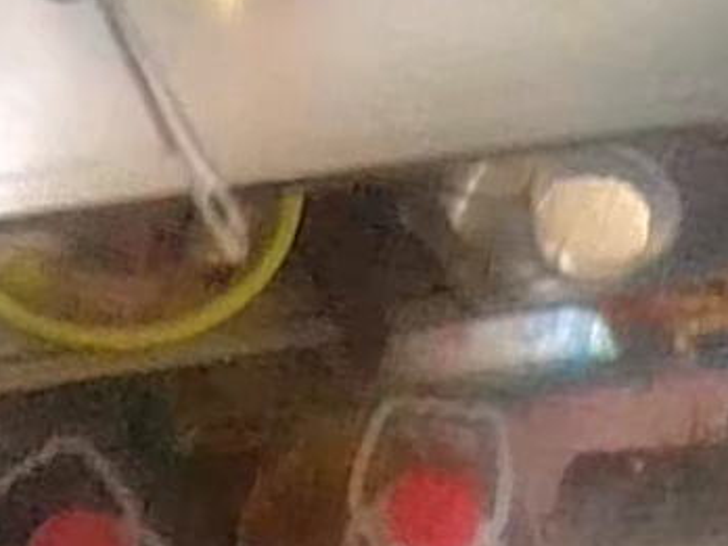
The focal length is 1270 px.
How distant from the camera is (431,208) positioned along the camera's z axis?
3.604ft

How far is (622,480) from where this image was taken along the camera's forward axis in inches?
58.45

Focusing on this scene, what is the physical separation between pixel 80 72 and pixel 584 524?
0.807 meters

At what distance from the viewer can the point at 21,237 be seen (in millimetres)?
933

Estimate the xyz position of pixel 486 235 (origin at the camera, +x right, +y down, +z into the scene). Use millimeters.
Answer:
(101, -32, 1107)

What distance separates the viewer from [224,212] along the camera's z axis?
70.8 cm

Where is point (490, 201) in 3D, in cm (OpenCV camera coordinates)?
(10.4, -6.0, 110.1)

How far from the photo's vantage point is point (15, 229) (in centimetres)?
93.1

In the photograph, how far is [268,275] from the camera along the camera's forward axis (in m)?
0.961

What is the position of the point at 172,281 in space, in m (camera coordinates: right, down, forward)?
(-0.153, 0.007, 0.999)

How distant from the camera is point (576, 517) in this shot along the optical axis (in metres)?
1.476

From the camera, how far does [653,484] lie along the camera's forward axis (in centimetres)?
148.5

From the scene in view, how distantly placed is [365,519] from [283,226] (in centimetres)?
22.6

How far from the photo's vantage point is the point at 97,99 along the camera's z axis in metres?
1.008
